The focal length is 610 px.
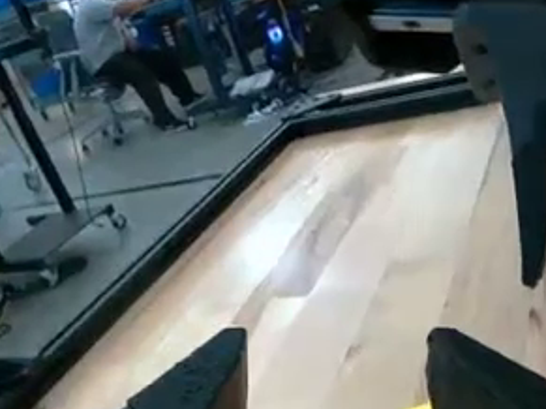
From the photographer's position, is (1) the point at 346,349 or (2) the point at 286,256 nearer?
(1) the point at 346,349

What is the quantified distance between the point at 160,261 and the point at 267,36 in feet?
13.453

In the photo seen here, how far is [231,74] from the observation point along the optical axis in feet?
14.650

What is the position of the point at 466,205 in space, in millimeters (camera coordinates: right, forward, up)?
(147, 459, -1)

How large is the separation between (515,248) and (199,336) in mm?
212

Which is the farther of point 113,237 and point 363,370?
point 113,237

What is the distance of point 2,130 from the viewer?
3780mm

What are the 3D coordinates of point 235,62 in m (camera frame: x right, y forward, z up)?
(-0.267, 4.478, 1.016)

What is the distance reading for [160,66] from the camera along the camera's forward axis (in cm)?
440.5

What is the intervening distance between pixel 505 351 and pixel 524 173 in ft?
0.528

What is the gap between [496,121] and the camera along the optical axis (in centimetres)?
60.1

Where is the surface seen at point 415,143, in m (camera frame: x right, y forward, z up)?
(0.143, 0.613, 0.060)

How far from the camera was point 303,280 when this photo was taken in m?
0.429

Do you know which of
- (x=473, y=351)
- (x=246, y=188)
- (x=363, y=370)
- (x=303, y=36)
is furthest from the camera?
(x=303, y=36)

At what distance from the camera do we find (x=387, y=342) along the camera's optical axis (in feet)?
1.093

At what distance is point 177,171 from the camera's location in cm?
373.9

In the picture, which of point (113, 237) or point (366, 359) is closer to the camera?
point (366, 359)

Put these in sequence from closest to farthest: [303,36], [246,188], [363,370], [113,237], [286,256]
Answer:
1. [363,370]
2. [286,256]
3. [246,188]
4. [113,237]
5. [303,36]

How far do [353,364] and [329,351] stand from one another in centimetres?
2.1

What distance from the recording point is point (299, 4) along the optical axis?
14.874 feet

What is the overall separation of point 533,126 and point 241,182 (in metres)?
0.506

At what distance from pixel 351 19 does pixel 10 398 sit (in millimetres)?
331

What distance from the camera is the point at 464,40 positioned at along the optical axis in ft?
0.559
